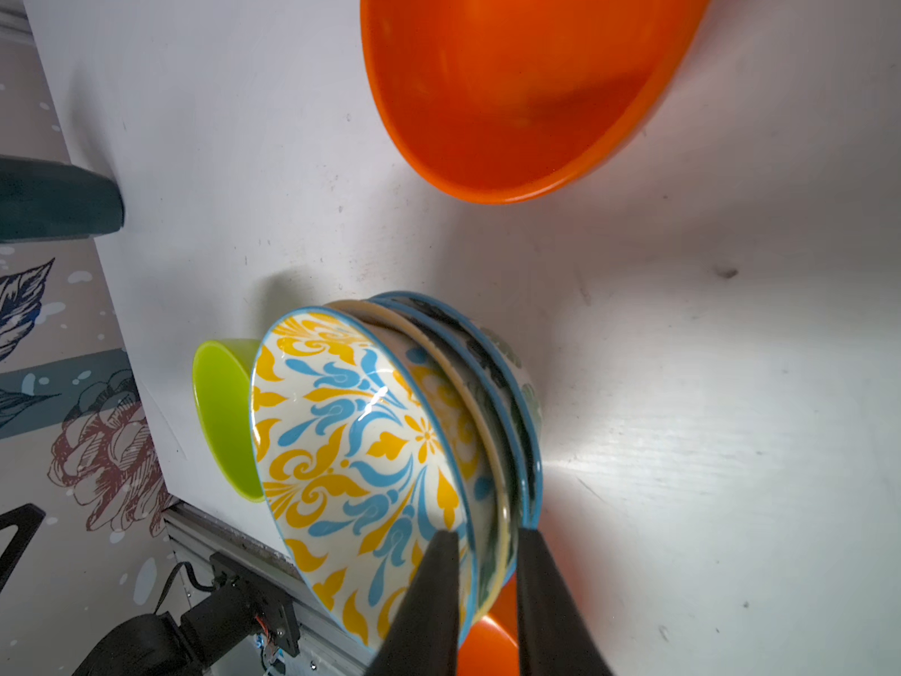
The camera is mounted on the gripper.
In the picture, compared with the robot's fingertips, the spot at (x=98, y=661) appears lower.
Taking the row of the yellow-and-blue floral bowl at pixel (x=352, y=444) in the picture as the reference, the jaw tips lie below it.
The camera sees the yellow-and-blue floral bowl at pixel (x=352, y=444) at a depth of 7 inches.
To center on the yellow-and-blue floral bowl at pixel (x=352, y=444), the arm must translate left.
